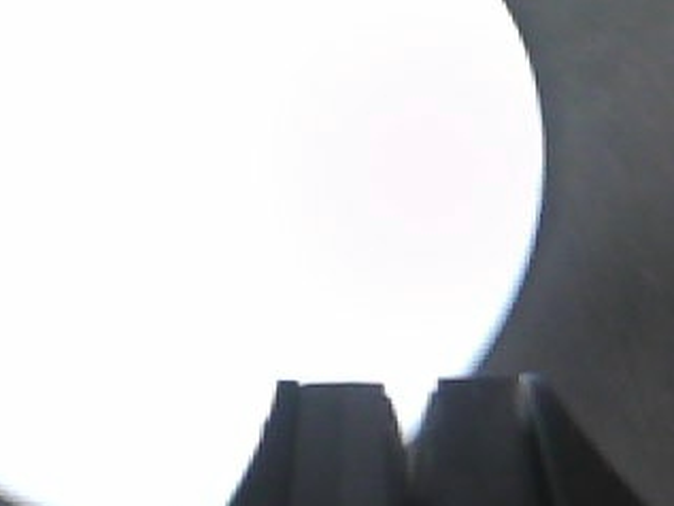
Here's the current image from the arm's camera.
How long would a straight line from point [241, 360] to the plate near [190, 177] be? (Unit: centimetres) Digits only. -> 5.6
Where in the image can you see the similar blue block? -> no similar blue block in this image
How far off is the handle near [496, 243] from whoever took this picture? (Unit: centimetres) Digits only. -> handle not found
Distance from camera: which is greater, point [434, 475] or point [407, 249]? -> point [407, 249]
